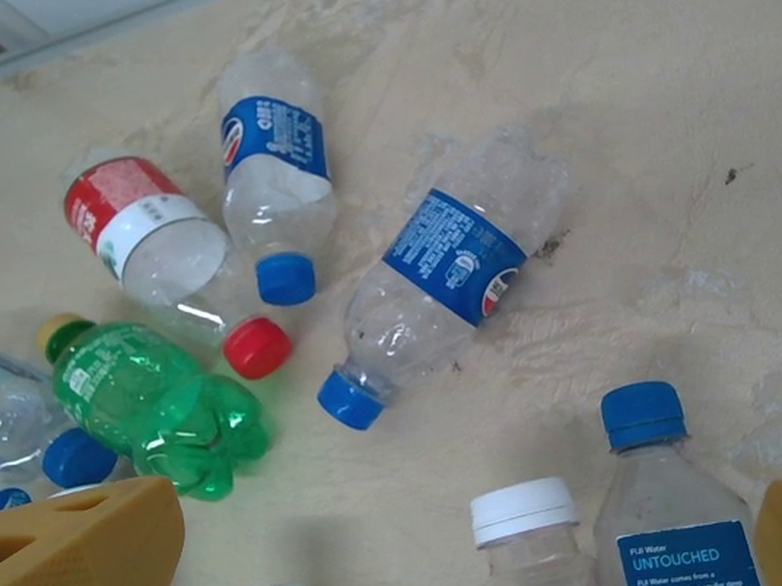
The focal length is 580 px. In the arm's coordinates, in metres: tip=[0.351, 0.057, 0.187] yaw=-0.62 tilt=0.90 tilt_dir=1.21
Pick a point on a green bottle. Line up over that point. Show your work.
Green bottle: at (186, 424)
Where the gripper would land: (585, 521)
Gap right in the picture ≈ -0.182 m
Gap up in the picture ≈ 0.043 m
Picture right, in the arm's axes = (cos(yaw), sin(yaw)) = (cos(-0.62), sin(-0.62)) = (0.814, -0.581)
Picture up, in the arm's axes = (-sin(yaw), cos(yaw)) = (0.581, 0.814)
Move = gap right × picture right + gap up × picture up = -0.182 × (0.814, -0.581) + 0.043 × (0.581, 0.814) = (-0.123, 0.141) m
Target = tip + move = (0.351, 0.057) + (-0.123, 0.141) = (0.228, 0.198) m
Distance to move = √((-0.123)² + 0.141²) = 0.187 m
Lined up already (within 0.02 m)? 0.187 ≥ 0.02, so no
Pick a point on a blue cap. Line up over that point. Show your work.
Blue cap: at (644, 411)
Where the gripper would land: (585, 521)
Gap right in the picture ≈ 0.026 m
Gap up in the picture ≈ 0.038 m
Picture right, in the arm's axes = (cos(yaw), sin(yaw)) = (cos(-0.62), sin(-0.62)) = (0.814, -0.581)
Picture up, in the arm's axes = (-sin(yaw), cos(yaw)) = (0.581, 0.814)
Move = gap right × picture right + gap up × picture up = 0.026 × (0.814, -0.581) + 0.038 × (0.581, 0.814) = (0.043, 0.016) m
Target = tip + move = (0.351, 0.057) + (0.043, 0.016) = (0.394, 0.073) m
Distance to move = √(0.043² + 0.016²) = 0.046 m
Lined up already (within 0.02 m)? 0.046 ≥ 0.02, so no
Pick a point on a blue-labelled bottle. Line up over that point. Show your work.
Blue-labelled bottle: at (419, 305)
Where the gripper would land: (585, 521)
Gap right in the picture ≈ -0.062 m
Gap up in the picture ≈ 0.088 m
Picture right, in the arm's axes = (cos(yaw), sin(yaw)) = (cos(-0.62), sin(-0.62)) = (0.814, -0.581)
Picture up, in the arm's axes = (-sin(yaw), cos(yaw)) = (0.581, 0.814)
Move = gap right × picture right + gap up × picture up = -0.062 × (0.814, -0.581) + 0.088 × (0.581, 0.814) = (0.001, 0.108) m
Target = tip + move = (0.351, 0.057) + (0.001, 0.108) = (0.352, 0.165) m
Distance to move = √(0.001² + 0.108²) = 0.108 m
Lined up already (within 0.02 m)? 0.108 ≥ 0.02, so no
